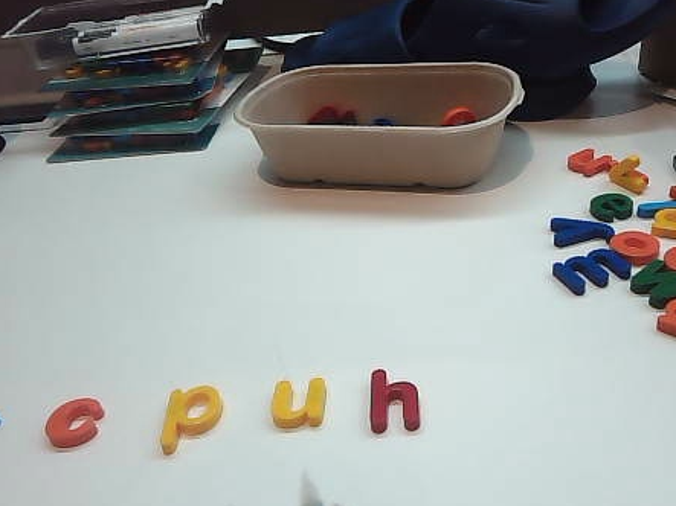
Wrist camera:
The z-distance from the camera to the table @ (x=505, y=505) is 24 cm.
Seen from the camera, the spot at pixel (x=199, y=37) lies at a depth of 59 cm.
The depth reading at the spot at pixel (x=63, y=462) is 30 cm.
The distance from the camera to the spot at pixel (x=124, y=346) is 36 cm.
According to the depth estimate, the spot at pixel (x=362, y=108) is 53 cm from the camera.
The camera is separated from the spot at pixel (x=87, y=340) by 36 cm.
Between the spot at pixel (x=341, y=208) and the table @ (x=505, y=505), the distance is 24 cm.
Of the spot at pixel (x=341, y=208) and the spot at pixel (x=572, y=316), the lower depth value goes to the spot at pixel (x=572, y=316).
